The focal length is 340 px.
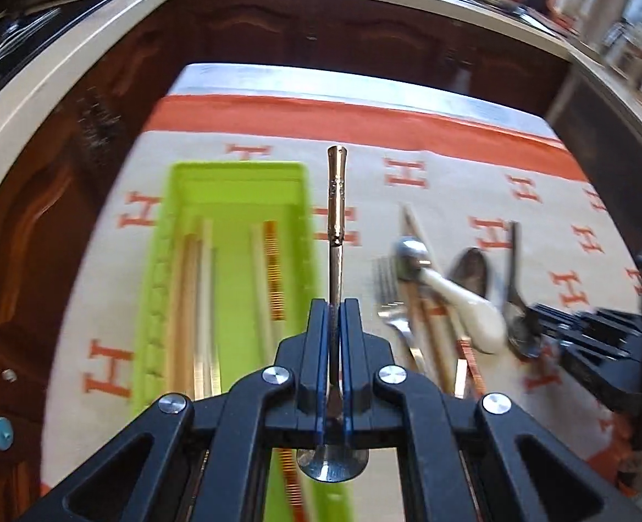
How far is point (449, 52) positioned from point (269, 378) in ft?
2.96

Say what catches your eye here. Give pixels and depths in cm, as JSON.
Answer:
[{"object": "long lime-green plastic tray", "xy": [235, 184], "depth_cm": 28.5}]

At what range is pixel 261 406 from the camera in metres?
0.07

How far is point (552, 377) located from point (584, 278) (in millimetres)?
149

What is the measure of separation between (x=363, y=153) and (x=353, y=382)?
1.068 feet

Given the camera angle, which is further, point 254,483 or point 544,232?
point 544,232

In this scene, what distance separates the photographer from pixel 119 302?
0.24m

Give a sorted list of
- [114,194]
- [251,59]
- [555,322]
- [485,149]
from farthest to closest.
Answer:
[251,59] → [485,149] → [114,194] → [555,322]

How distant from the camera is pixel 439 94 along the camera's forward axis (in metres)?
0.49

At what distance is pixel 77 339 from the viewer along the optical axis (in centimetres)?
21.3

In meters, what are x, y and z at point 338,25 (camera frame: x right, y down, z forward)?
(0.035, -0.542, 0.643)

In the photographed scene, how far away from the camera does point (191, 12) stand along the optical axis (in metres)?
0.58

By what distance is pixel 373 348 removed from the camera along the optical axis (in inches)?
3.86

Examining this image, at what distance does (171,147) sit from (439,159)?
317 millimetres

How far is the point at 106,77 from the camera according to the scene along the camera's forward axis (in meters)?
0.39

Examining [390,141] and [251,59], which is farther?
[251,59]

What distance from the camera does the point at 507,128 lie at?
1.533ft

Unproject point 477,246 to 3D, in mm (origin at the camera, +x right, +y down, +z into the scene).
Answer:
(160, -12, 319)
